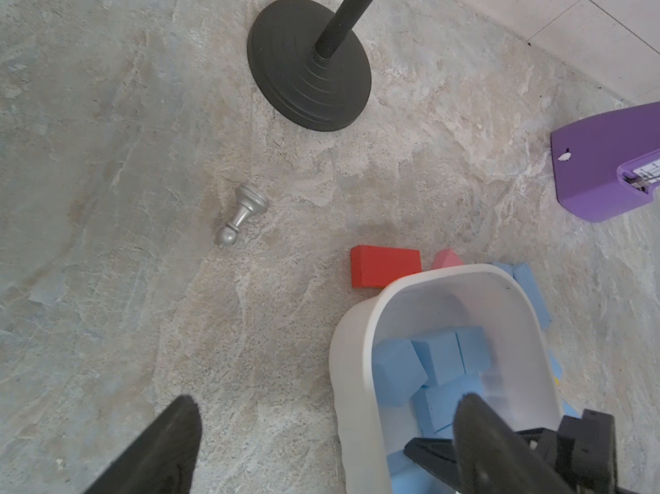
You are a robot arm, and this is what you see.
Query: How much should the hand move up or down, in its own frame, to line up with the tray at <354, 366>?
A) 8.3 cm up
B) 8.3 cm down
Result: B
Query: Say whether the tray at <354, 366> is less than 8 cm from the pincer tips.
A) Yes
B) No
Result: B
